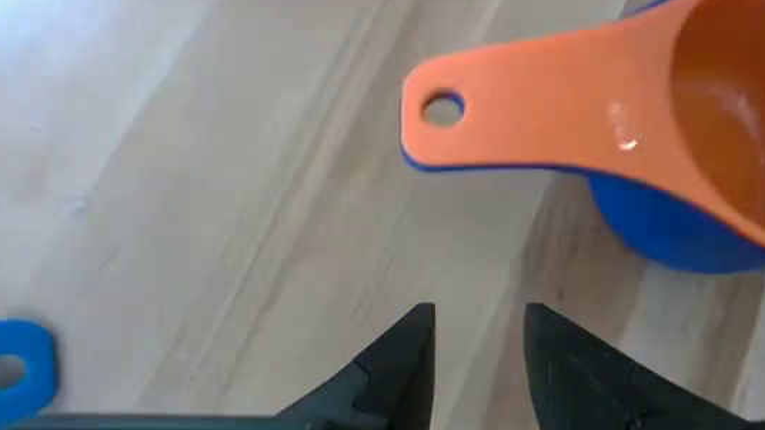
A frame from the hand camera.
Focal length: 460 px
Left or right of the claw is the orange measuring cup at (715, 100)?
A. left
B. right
B.
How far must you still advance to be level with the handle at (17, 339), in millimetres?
17 millimetres
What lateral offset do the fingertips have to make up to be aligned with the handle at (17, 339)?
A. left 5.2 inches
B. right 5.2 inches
A.
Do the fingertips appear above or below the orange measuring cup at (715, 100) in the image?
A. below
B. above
A.
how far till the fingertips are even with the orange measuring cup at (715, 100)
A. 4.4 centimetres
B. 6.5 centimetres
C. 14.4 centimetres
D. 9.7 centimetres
B.
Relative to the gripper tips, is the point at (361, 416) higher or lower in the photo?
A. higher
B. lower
B.
